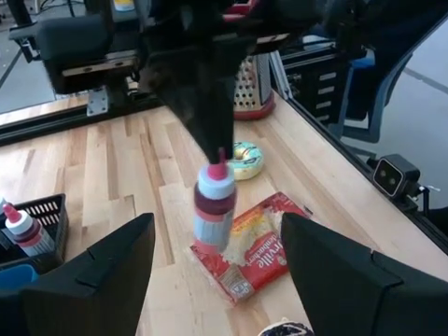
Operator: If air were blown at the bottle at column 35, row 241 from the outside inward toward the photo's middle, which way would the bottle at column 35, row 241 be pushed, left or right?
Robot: right
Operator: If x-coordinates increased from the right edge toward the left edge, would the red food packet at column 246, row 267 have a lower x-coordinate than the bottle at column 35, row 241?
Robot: yes
